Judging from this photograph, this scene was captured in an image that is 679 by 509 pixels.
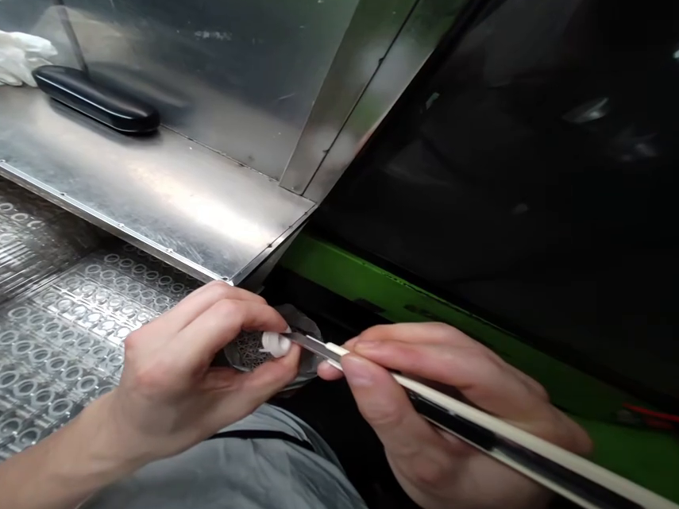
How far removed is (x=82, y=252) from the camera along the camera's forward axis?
1.357 feet

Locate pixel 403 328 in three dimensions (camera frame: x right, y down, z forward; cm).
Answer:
(2.9, 4.7, 12.8)

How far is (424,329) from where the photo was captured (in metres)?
0.126

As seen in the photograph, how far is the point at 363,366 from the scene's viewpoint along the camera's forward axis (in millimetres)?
111

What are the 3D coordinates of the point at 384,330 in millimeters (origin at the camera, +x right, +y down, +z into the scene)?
(21, 50, 130)

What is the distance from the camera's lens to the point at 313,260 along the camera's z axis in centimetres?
61.2

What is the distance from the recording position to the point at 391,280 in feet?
1.855

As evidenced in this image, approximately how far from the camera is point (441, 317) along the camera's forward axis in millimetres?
644

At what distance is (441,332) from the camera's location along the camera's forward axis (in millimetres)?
125

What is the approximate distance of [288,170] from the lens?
24.2cm

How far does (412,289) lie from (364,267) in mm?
119

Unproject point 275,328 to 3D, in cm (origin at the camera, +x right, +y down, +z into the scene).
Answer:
(-3.5, 5.3, 13.0)

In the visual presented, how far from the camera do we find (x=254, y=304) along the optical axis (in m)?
0.116
